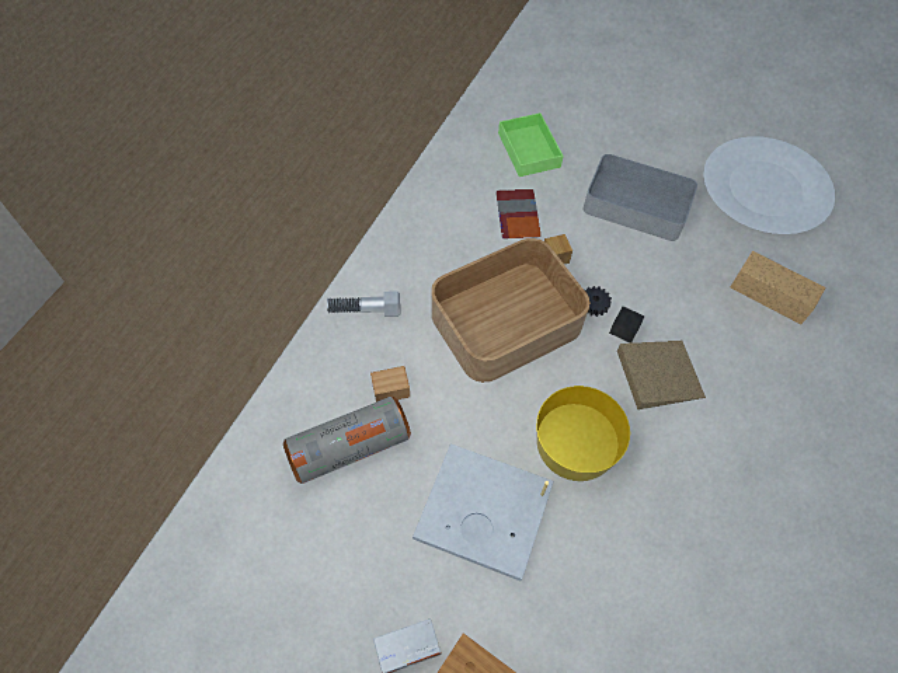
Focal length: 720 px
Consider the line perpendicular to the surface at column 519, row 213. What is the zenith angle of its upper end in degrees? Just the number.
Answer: 0
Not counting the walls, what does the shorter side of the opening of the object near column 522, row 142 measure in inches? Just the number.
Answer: 2.4
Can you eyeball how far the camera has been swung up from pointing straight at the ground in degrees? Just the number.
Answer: 30
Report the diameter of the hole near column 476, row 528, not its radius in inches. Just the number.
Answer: 1.4
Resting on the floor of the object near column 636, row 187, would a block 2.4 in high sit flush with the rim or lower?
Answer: no
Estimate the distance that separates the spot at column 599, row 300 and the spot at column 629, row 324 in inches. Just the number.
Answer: 2.1
